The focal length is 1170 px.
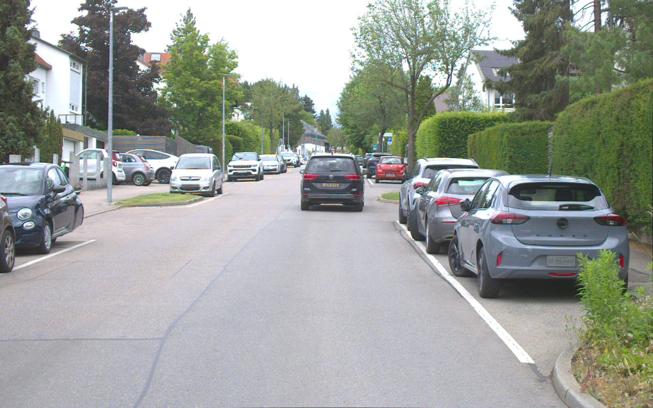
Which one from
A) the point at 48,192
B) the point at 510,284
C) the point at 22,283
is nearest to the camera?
the point at 510,284

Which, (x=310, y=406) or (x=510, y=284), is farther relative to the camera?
(x=510, y=284)

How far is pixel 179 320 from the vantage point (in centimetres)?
1136

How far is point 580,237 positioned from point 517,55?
31.2 m

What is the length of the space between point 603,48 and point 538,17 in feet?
25.8

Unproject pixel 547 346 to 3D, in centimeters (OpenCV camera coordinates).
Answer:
(197, 128, 1025)

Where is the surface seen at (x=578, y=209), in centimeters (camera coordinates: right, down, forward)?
(286, 11, 1313)

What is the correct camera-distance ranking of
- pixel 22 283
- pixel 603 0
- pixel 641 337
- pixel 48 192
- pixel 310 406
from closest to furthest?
1. pixel 310 406
2. pixel 641 337
3. pixel 22 283
4. pixel 48 192
5. pixel 603 0

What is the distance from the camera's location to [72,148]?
154 ft

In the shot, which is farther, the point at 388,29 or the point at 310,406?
the point at 388,29

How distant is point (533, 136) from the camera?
35253 millimetres

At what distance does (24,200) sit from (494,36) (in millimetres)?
23592

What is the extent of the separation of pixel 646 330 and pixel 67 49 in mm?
64664

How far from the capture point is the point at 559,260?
13.1 metres

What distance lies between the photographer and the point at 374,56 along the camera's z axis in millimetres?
41710

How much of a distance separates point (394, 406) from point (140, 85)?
72473 millimetres

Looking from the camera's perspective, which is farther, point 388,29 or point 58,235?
point 388,29

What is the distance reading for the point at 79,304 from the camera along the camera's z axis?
12618 mm

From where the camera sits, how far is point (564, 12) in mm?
40220

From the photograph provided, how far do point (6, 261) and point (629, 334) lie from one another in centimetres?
966

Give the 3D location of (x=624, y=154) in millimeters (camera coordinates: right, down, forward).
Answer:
(5233, -784, 20323)

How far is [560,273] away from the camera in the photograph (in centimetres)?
1301

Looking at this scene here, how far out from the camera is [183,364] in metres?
8.92
